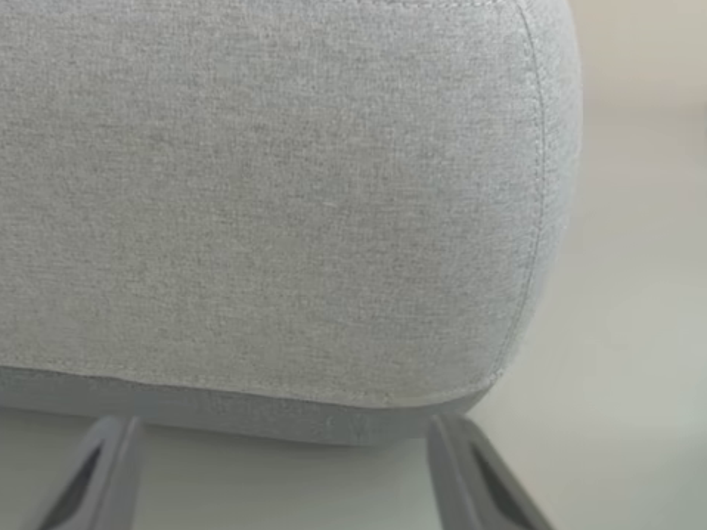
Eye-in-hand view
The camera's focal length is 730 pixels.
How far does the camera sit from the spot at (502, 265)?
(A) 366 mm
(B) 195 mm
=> A
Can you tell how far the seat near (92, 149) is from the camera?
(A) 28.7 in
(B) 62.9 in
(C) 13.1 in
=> C
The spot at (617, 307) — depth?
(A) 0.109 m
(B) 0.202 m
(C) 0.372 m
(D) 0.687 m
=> D
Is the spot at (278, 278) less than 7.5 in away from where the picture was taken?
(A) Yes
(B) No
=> B
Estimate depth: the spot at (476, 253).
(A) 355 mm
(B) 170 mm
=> A
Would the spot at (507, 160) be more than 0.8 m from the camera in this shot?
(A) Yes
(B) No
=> B
